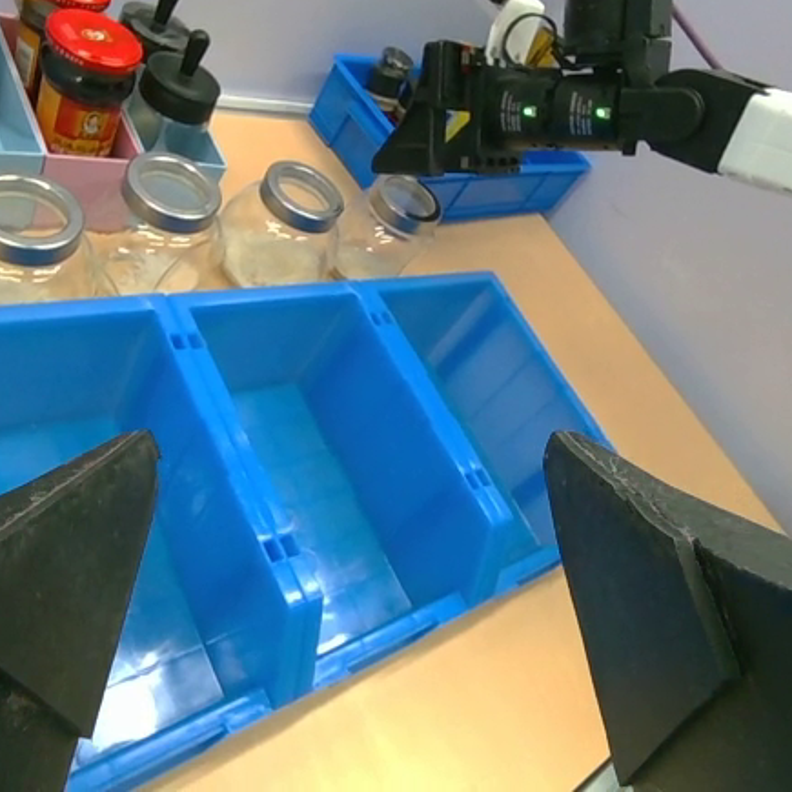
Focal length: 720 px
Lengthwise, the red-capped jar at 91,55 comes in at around 10.1 centimeters.
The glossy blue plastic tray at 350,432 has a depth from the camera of 53.6 centimeters.
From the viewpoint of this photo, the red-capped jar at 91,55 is 48.6 centimeters away.
